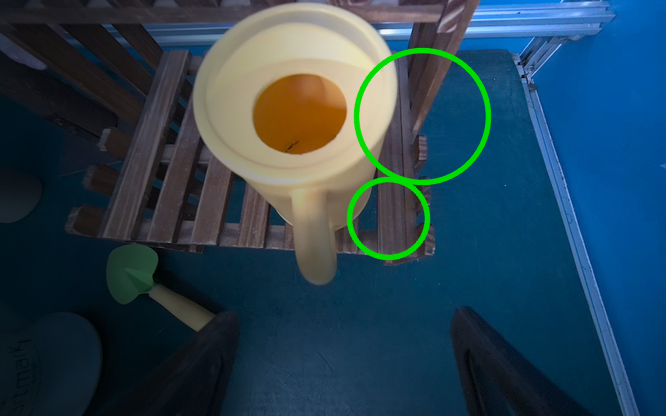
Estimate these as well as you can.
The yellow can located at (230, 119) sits 9.3 cm from the gripper's fingertips.
